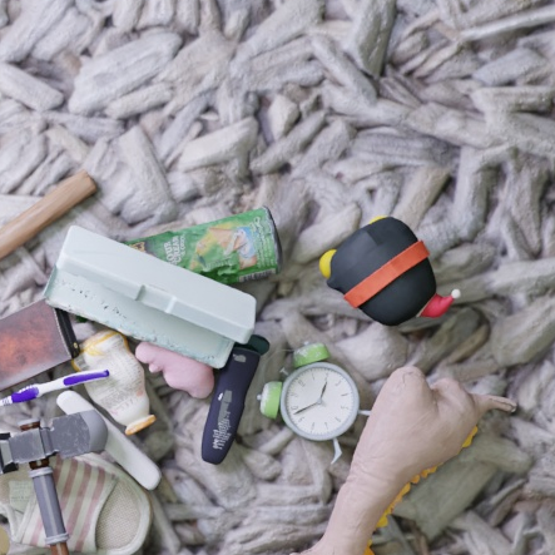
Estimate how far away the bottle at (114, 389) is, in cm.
119.4
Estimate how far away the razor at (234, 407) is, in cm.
118.9
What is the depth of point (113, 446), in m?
1.185
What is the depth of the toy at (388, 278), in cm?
113.9
